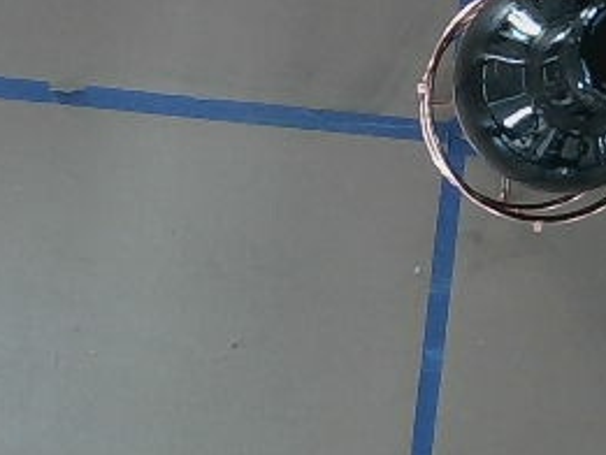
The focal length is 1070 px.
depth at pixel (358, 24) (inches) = 19
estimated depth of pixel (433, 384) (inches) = 20
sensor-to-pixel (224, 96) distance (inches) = 20
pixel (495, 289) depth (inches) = 20
